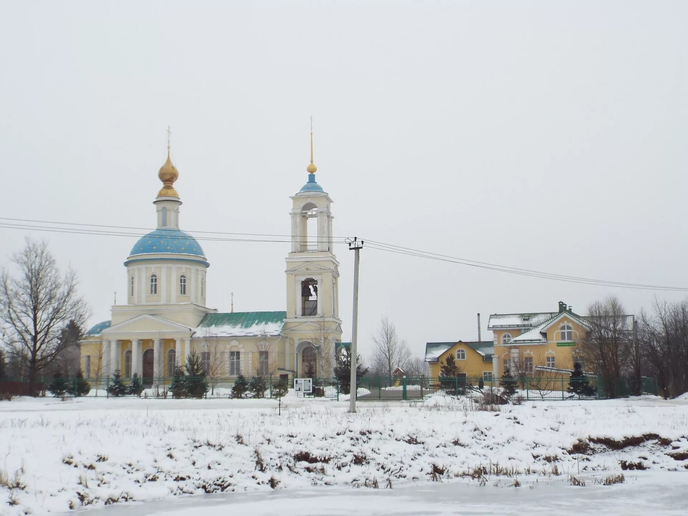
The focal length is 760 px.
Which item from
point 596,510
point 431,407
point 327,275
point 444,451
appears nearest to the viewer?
point 596,510

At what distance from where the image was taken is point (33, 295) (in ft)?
143

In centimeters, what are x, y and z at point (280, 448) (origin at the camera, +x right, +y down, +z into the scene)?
(-159, 476, 1893)

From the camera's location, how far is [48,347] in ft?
152

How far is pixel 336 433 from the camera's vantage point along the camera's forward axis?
67.0ft

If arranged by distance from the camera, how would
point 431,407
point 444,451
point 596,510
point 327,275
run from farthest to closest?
point 327,275
point 431,407
point 444,451
point 596,510

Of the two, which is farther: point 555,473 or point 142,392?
point 142,392

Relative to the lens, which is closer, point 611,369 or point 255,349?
point 611,369

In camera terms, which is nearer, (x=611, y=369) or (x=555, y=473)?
(x=555, y=473)

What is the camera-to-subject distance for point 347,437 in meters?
20.2

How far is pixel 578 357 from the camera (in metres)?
50.6

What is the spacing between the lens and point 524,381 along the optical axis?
37801mm

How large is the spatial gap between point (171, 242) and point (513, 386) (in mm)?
36281

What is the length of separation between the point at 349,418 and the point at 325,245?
125 ft

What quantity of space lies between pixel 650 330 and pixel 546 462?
38.1 m

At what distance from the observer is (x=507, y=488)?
16.0m

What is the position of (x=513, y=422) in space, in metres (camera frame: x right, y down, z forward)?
(5.03, 4.90, 22.96)

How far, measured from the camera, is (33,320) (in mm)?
43476

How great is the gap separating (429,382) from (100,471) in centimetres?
2900

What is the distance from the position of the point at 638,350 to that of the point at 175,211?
39.8 meters

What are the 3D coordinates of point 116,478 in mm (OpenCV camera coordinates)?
(-4723, 4584, 15545)

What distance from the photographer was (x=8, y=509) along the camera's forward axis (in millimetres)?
13042

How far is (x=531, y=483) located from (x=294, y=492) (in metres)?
5.11
